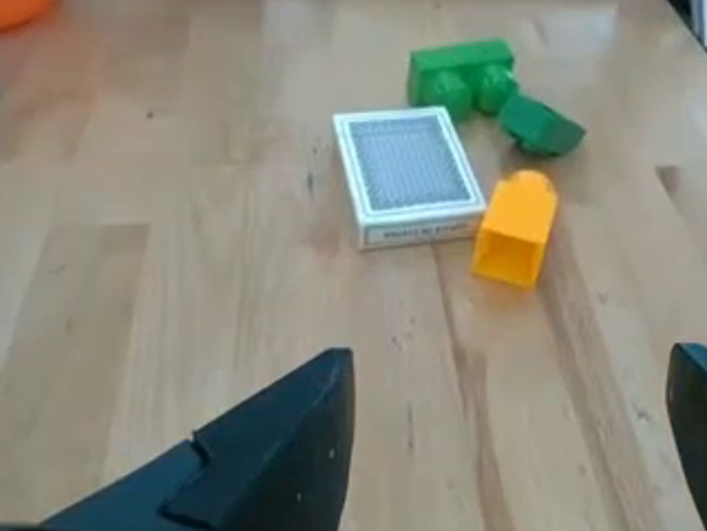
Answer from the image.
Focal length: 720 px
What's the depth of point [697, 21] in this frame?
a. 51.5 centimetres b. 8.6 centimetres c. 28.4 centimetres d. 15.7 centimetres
a
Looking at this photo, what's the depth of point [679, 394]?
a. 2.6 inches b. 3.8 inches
b
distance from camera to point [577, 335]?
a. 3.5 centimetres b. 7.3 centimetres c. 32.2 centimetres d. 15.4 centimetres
c
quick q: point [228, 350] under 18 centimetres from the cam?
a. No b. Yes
a
